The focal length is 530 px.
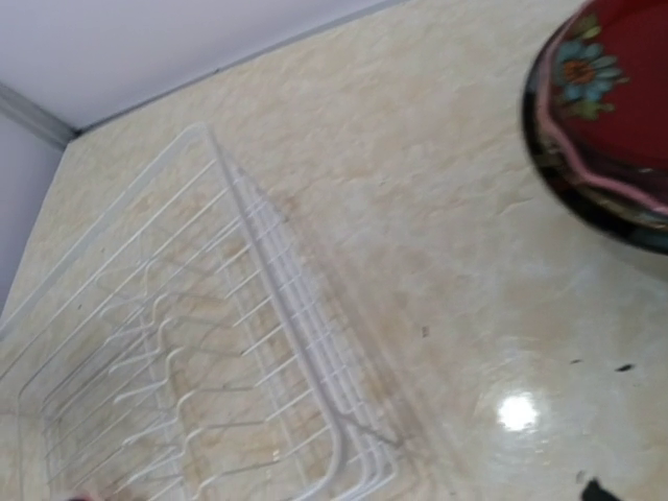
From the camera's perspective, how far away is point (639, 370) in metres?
0.269

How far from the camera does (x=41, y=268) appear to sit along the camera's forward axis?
74.9 cm

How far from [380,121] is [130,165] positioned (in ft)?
1.324

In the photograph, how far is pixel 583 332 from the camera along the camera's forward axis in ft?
0.971

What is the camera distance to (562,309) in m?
0.310

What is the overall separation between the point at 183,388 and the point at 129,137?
442 mm

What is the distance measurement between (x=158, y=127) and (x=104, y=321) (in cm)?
28.5

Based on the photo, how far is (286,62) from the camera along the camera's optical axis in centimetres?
59.8

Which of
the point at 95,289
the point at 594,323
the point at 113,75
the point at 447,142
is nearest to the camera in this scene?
the point at 594,323

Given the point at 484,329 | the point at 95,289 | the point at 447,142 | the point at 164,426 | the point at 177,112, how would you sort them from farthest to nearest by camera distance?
the point at 177,112 → the point at 95,289 → the point at 164,426 → the point at 447,142 → the point at 484,329

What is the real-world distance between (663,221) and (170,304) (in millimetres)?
440

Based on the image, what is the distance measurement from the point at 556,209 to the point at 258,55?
0.445 metres

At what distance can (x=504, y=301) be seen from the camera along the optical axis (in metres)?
0.333

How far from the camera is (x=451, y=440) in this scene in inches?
12.36

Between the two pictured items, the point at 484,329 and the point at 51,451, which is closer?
the point at 484,329

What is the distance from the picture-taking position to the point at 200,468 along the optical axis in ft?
1.360

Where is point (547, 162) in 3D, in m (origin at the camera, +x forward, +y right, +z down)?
(0.308, 0.133, -0.054)

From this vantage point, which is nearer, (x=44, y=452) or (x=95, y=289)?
(x=44, y=452)

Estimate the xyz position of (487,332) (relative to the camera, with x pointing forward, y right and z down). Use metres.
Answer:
(0.331, 0.102, 0.052)

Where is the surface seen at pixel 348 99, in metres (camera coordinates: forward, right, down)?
(0.505, 0.019, -0.147)

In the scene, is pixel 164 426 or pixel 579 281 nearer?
pixel 579 281

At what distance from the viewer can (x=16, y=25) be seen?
679mm

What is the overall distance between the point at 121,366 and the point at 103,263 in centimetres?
16.6
